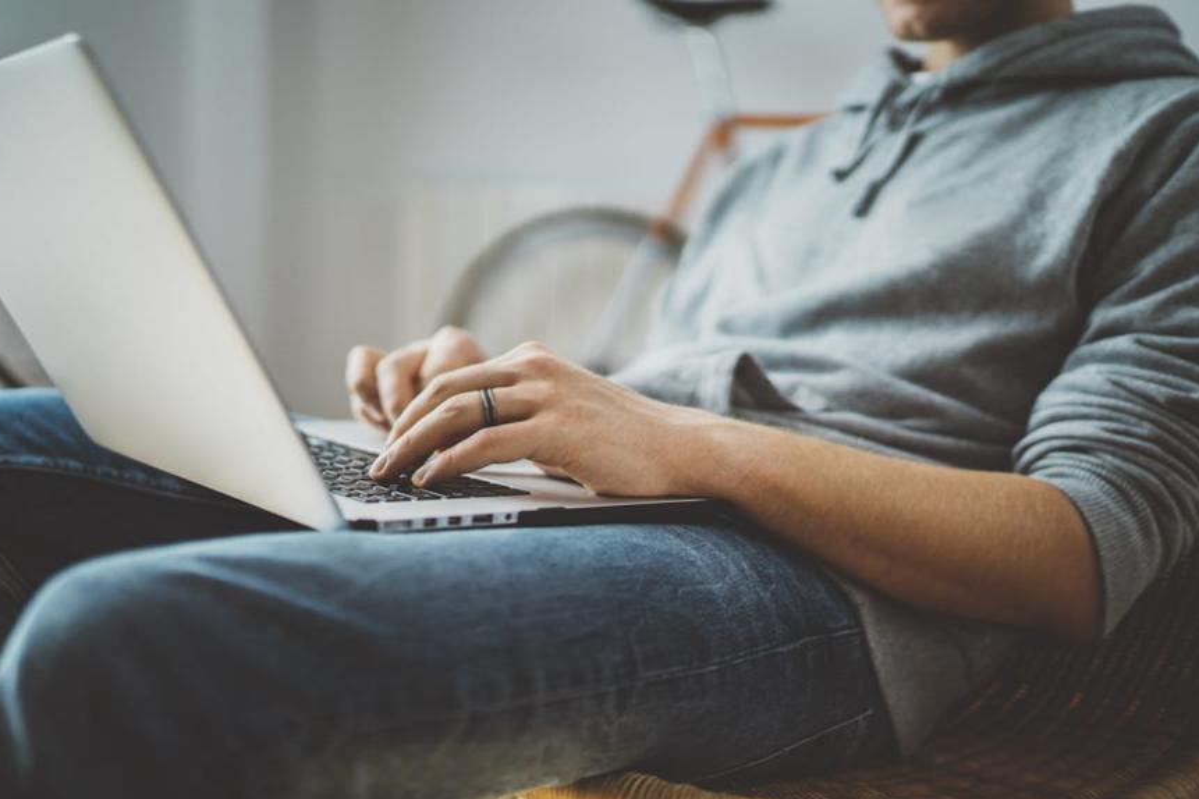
Please report the distance between the lens and the laptop keyboard. Answer: 85.9 cm
Say which is nearer to the lens: pixel 1038,590 or pixel 254,695. Answer: pixel 254,695
depth from camera for pixel 513,670 Answer: 72.4 cm
Tell me the distance from the viewpoint to the hoodie cuff. Answer: 89.2 cm
Could you estimate how far pixel 851,638 is from the camera? Answer: 87.9 cm
